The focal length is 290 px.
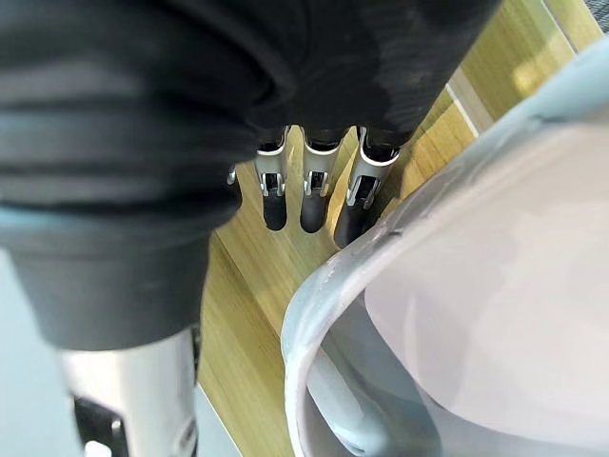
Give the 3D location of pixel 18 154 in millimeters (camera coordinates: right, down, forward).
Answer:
(-37, -11, 38)

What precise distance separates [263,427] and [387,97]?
0.255 meters

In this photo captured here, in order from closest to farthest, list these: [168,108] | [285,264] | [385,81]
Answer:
[168,108] < [385,81] < [285,264]

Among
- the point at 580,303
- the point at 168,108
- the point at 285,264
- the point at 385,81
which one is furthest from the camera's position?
the point at 285,264

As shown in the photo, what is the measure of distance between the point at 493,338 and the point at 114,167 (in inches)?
5.08

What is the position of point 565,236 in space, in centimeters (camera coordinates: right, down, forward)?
(9.2, 0.0, 9.7)

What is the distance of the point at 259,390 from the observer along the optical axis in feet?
0.787

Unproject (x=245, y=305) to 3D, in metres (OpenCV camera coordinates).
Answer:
(-0.043, 0.058, 0.249)

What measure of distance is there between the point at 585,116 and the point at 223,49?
10.5 centimetres

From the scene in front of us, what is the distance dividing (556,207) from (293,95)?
0.102m

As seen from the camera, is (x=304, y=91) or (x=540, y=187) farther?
(x=540, y=187)

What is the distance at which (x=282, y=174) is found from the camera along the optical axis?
0.430 ft

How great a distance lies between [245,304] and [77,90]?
0.226 m

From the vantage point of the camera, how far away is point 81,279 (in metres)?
0.045

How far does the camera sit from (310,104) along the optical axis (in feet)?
0.208

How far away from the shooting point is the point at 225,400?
0.754 ft

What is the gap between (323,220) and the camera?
165 mm

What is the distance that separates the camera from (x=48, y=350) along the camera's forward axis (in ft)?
0.689

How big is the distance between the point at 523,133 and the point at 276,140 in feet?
0.264

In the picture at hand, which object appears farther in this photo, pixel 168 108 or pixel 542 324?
pixel 542 324

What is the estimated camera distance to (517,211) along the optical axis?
4.15 inches

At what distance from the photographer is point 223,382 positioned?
232 mm

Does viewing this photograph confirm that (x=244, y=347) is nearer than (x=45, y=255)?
No
